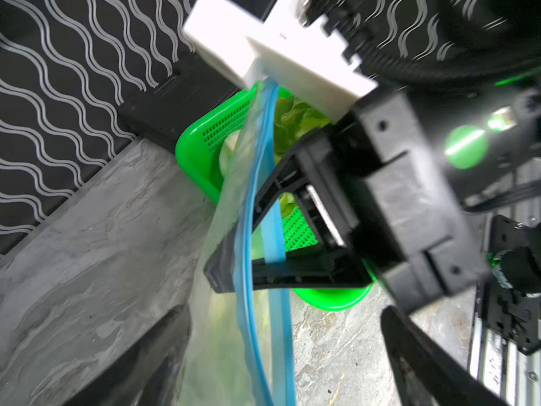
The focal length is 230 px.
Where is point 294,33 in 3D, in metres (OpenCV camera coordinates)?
(0.012, -0.074, 0.102)

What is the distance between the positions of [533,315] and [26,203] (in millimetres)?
857

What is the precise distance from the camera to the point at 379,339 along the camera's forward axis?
1.111ft

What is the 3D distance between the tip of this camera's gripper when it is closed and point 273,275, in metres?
0.027

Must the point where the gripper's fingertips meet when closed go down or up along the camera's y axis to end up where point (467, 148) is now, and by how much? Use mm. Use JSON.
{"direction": "up", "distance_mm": 66}

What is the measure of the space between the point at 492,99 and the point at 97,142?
1.986 ft

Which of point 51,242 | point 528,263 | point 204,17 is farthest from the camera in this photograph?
point 51,242

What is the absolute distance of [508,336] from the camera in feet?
1.058

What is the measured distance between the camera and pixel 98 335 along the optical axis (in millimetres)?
364

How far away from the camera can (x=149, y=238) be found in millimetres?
425

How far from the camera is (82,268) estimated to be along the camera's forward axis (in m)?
0.408

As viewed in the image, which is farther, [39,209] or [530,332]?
[39,209]

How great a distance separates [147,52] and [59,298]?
0.456m

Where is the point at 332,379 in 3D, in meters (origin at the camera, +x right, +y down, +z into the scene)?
(0.088, 0.230, 0.322)

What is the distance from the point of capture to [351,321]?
351mm

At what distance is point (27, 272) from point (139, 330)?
220 millimetres

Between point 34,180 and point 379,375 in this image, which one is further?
point 34,180

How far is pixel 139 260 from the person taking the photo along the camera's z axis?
1.340ft

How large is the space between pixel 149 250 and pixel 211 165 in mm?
177

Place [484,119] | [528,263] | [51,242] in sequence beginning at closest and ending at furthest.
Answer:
1. [484,119]
2. [528,263]
3. [51,242]

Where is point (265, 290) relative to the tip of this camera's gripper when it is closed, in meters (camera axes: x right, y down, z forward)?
(-0.010, 0.001, 0.037)

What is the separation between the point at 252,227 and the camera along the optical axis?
0.122m

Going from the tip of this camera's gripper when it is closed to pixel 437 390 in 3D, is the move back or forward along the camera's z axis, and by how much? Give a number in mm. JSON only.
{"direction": "back", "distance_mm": 31}

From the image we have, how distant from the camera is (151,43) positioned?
0.489 meters

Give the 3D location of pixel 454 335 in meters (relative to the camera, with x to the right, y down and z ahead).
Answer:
(0.283, 0.189, 0.335)

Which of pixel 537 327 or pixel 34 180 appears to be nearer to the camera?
pixel 537 327

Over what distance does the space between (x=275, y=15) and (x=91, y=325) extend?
0.456 metres
